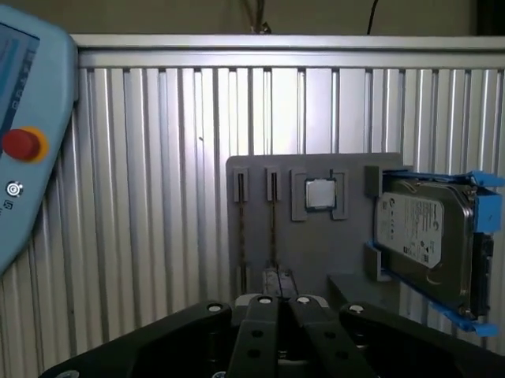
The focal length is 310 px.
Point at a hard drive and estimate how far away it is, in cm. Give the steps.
Location: (437, 253)
Edge pixels: (428, 296), (437, 182)
Size in the image = sqrt((437 - 428)**2 + (296 - 182)**2) = 114 px
Physical size ~ 10.0 cm
Distance = focal length * physical size / size in the image = 310 * 10.0 / 114 = 27.2 cm
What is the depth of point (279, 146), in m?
0.36
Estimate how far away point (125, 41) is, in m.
0.34
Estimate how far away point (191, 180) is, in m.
0.36
